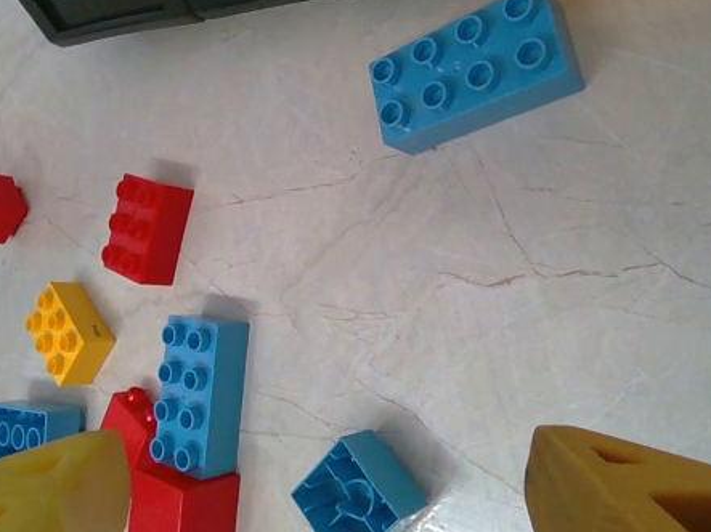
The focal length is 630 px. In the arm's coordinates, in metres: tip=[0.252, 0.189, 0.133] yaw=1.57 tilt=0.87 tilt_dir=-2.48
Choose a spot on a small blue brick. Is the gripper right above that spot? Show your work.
Small blue brick: pixel (21, 425)
Where the gripper would land: (565, 402)
Gap right in the image ≈ -0.284 m
Gap up in the image ≈ -0.022 m
Image right, in the arm's axes = (cos(yaw), sin(yaw)) = (cos(1.57), sin(1.57)) = (0.001, 1.000)
Image up, in the arm's axes = (-sin(yaw), cos(yaw)) = (-1.000, 0.001)
Move = gap right · image right + gap up · image up = -0.284 · (0.001, 1.000) + (-0.022) · (-1.000, 0.001) = (0.022, -0.284) m
New position = tip + move = (0.252, 0.189) + (0.022, -0.284) = (0.274, -0.095) m
Distance to move = √(0.022² + (-0.284)²) = 0.285 m
Lined up (within 0.02 m)? 0.285 ≥ 0.02, so no
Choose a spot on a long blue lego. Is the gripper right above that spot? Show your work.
Long blue lego: pixel (499, 63)
Where the gripper would land: (565, 402)
Gap right in the image ≈ -0.004 m
Gap up in the image ≈ 0.103 m
Image right, in the arm's axes = (cos(yaw), sin(yaw)) = (cos(1.57), sin(1.57)) = (0.001, 1.000)
Image up, in the arm's axes = (-sin(yaw), cos(yaw)) = (-1.000, 0.001)
Move = gap right · image right + gap up · image up = -0.004 · (0.001, 1.000) + 0.103 · (-1.000, 0.001) = (-0.103, -0.004) m
New position = tip + move = (0.252, 0.189) + (-0.103, -0.004) = (0.149, 0.185) m
Distance to move = √((-0.103)² + (-0.004)²) = 0.103 m
Lined up (within 0.02 m)? 0.103 ≥ 0.02, so no
